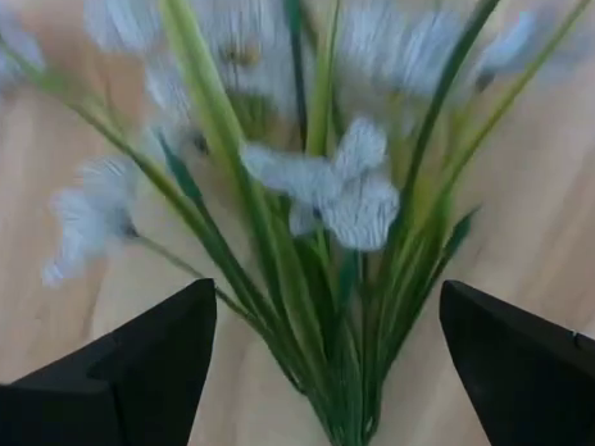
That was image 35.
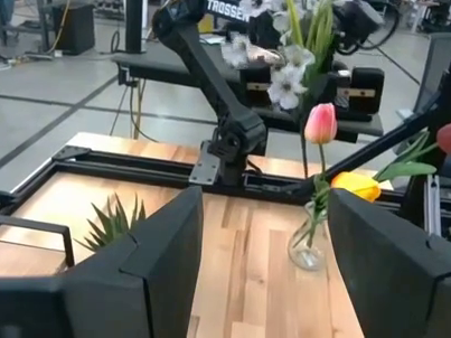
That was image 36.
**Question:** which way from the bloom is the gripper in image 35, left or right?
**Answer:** right

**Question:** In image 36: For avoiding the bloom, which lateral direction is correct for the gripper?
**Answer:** left

